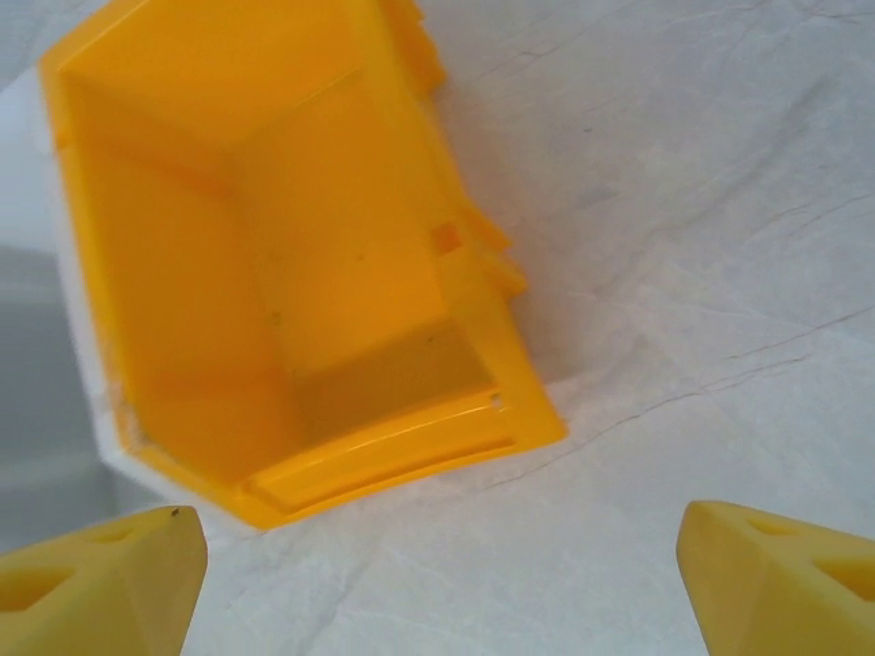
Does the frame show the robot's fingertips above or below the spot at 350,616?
In the frame, the robot's fingertips are above the spot at 350,616.

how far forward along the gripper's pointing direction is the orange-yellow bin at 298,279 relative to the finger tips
About 5.9 inches, forward only.

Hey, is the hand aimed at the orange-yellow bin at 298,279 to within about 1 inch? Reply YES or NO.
NO.

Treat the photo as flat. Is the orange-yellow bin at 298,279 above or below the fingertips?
The orange-yellow bin at 298,279 appears above the fingertips in the photo.

